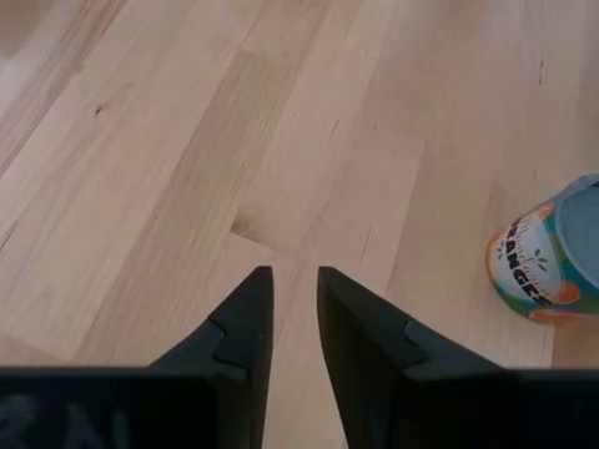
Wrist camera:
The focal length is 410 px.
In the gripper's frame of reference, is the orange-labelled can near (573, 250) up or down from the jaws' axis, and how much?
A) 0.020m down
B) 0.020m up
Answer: A
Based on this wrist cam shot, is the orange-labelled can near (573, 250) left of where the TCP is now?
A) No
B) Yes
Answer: A
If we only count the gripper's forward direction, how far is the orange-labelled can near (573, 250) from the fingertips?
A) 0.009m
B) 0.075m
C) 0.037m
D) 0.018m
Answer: B
